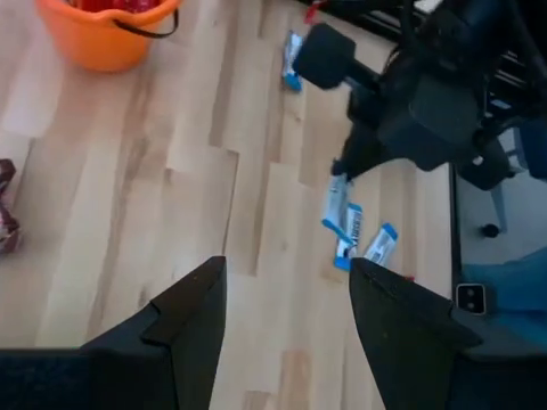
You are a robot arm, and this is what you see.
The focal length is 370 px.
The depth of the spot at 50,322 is 13.9 inches.
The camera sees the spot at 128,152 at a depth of 16.6 inches.
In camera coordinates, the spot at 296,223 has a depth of 19.3 inches.
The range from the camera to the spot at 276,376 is 17.0 inches.
